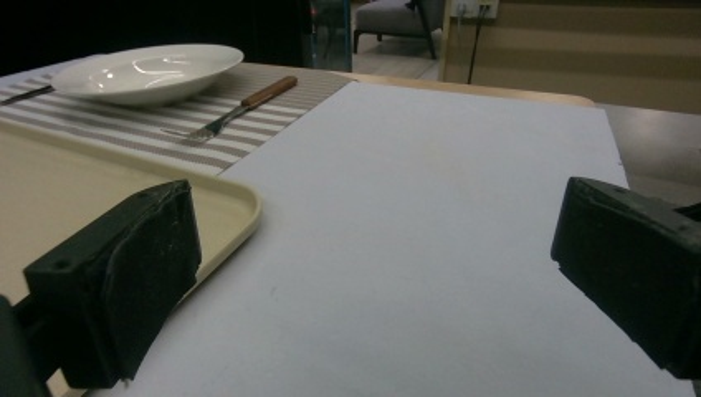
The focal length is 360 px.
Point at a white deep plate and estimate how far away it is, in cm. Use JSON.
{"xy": [149, 71], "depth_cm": 49.4}
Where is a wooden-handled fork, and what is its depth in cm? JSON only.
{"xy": [232, 111], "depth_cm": 38.7}
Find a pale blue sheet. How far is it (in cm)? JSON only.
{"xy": [430, 191], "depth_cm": 25.8}
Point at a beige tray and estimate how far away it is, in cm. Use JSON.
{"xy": [75, 186], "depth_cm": 27.2}
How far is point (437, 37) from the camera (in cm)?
336.3
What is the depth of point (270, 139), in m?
0.336
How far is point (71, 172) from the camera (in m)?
0.289
